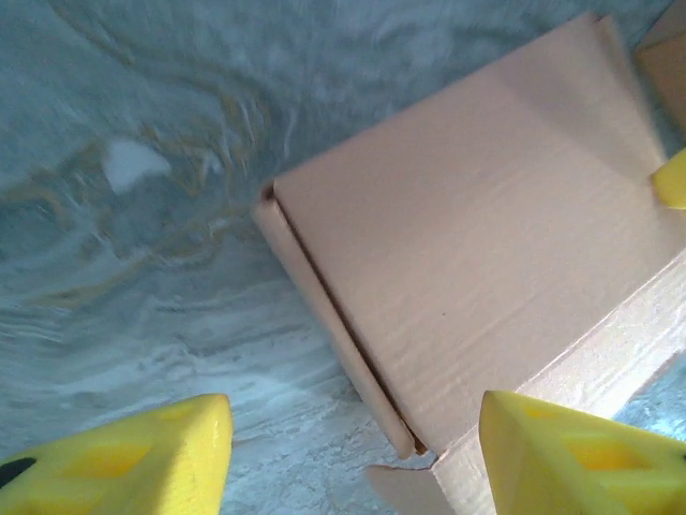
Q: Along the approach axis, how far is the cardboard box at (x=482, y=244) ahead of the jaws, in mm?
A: 60 millimetres
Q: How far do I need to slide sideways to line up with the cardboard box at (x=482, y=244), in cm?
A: Right: 4.3 centimetres
